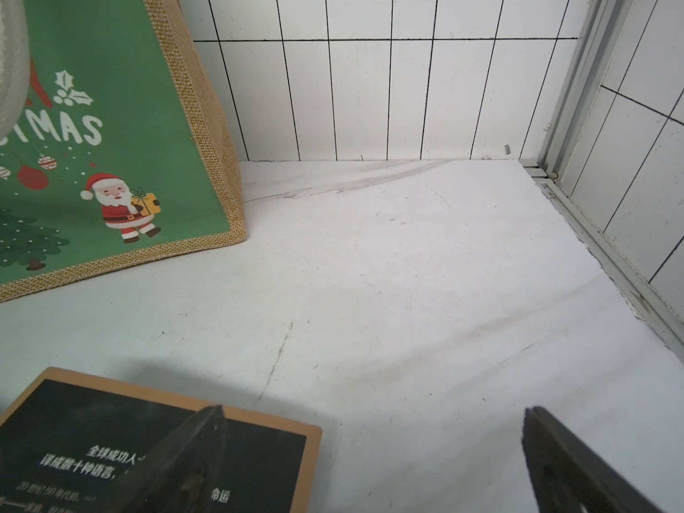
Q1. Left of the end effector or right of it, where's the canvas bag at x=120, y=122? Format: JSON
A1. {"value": "left"}

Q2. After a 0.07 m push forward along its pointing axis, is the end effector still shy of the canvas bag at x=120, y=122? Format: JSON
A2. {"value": true}

